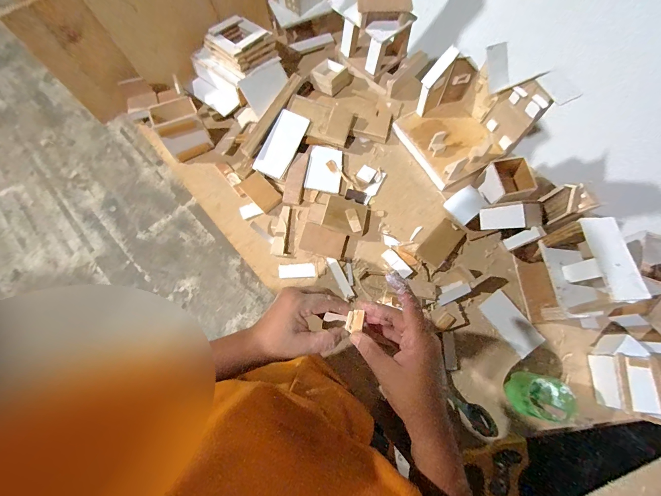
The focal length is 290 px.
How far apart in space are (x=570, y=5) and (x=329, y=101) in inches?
26.63

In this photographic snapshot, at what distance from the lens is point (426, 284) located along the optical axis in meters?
0.49

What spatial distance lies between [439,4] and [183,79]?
0.77m

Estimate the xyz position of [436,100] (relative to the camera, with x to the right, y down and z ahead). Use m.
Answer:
(0.209, -0.291, 0.571)

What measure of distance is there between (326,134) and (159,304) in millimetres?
1234

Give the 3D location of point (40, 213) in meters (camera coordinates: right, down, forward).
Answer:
(-1.486, -0.175, 1.506)

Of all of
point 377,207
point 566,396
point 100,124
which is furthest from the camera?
point 100,124

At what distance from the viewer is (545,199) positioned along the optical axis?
0.47 m

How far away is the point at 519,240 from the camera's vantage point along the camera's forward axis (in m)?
0.46

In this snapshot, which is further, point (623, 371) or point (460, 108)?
point (460, 108)

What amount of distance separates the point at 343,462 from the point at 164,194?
5.348 feet

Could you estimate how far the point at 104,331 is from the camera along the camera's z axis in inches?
53.25

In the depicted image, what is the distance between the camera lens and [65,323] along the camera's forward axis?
137.8 cm

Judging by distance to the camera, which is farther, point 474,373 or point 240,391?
point 474,373

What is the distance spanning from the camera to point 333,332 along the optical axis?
0.34 meters

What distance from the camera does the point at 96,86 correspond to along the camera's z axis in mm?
583

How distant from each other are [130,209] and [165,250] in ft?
1.04

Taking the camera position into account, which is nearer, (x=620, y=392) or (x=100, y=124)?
(x=620, y=392)

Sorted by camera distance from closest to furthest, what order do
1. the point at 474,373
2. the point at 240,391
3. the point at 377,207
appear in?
the point at 240,391
the point at 474,373
the point at 377,207

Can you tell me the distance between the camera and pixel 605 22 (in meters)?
0.69

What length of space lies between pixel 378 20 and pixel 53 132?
2018mm

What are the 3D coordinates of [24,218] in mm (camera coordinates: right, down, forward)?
(-1556, -151, 1497)

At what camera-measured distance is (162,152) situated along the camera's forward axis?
23.50 inches
